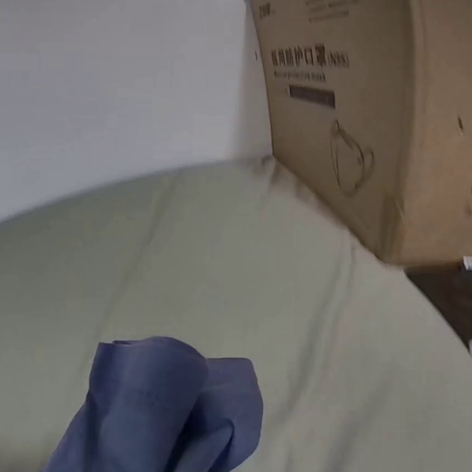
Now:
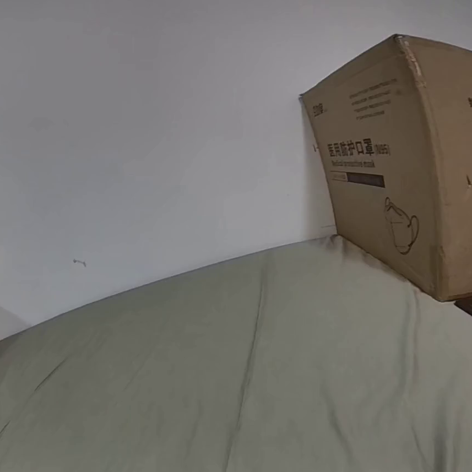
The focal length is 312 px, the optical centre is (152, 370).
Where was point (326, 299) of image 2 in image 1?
[229, 241]
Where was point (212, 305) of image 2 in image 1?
[90, 239]
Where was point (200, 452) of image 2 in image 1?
[15, 464]
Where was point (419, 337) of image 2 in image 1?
[344, 319]
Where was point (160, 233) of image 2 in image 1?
[55, 147]
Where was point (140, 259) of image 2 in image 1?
[33, 178]
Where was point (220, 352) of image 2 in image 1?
[75, 310]
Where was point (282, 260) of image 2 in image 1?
[194, 182]
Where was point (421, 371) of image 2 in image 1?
[332, 378]
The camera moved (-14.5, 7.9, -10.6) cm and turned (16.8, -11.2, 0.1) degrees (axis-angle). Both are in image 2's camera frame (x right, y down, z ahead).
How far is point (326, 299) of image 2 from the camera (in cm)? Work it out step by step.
Match in image 1: (229, 241)
Lens distortion: too large to triangulate
Estimated depth ≈ 56.5 cm
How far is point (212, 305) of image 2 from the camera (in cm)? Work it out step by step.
Match in image 1: (90, 239)
Lens distortion: too large to triangulate
Estimated depth ≈ 72.8 cm
